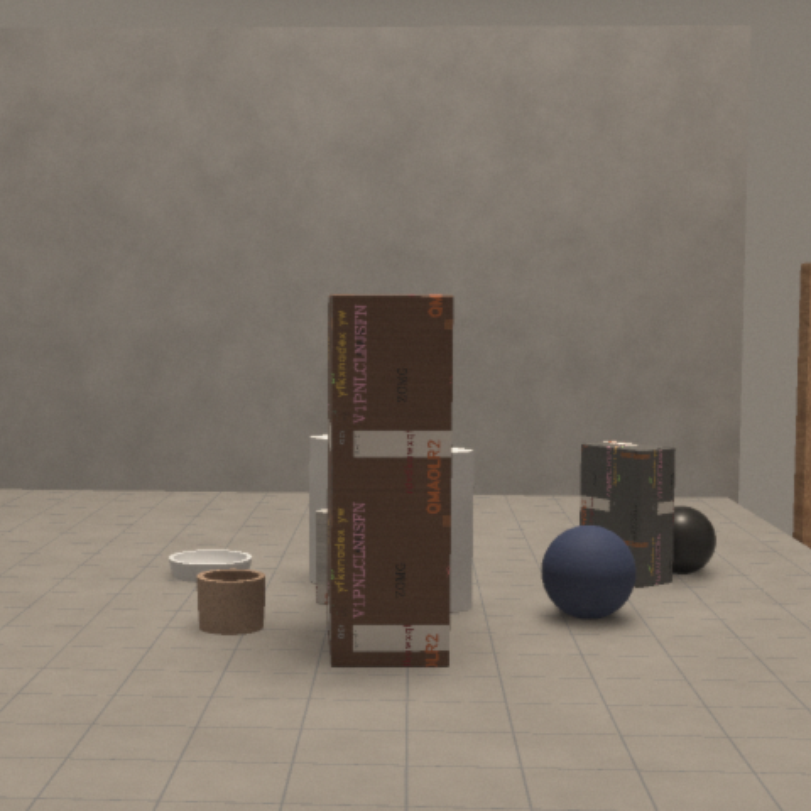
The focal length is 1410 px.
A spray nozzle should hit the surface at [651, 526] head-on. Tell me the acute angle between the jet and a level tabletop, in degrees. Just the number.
0
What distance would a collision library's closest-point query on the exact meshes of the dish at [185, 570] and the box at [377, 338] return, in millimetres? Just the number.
154
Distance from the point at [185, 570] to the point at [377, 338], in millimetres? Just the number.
355
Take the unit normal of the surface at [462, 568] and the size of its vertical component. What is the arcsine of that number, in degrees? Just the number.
0
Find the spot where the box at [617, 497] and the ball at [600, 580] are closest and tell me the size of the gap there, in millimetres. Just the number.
89
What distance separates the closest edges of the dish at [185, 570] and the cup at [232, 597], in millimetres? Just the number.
129
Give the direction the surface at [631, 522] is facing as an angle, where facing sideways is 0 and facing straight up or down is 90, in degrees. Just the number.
0
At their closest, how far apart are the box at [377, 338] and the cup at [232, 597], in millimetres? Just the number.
43
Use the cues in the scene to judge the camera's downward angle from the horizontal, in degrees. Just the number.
4
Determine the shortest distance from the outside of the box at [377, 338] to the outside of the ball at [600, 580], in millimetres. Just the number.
80
